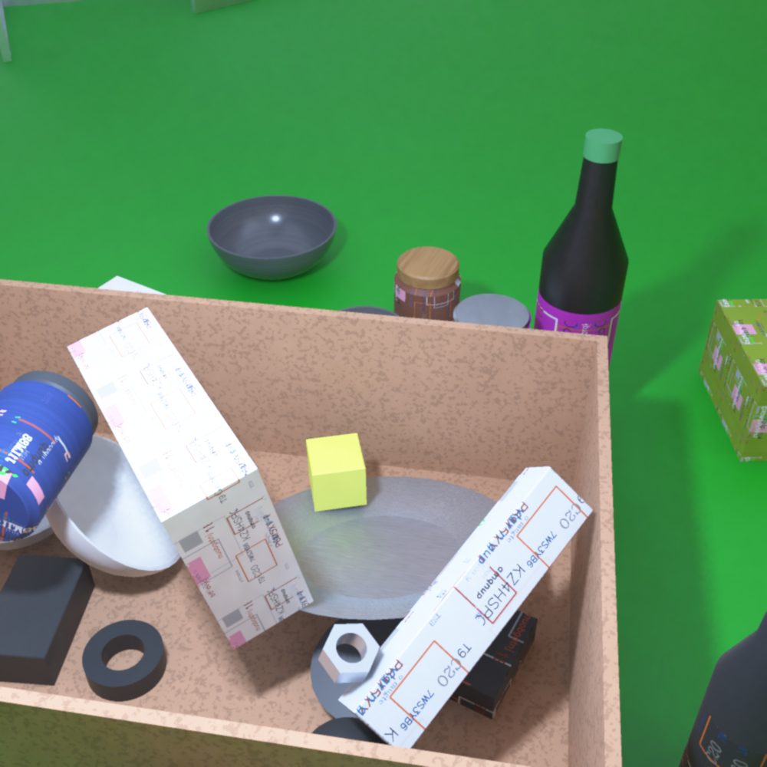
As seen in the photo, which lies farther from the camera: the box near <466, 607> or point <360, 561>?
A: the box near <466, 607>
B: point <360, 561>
B
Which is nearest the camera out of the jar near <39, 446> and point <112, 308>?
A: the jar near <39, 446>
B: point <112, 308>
A
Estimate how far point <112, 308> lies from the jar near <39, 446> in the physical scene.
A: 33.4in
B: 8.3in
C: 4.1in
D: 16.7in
B
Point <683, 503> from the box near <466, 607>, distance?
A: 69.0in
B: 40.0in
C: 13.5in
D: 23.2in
C
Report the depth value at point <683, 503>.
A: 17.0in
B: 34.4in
B
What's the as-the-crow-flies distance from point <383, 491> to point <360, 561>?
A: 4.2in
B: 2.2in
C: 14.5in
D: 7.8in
A
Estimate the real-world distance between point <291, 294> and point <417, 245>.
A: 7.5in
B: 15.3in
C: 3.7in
A
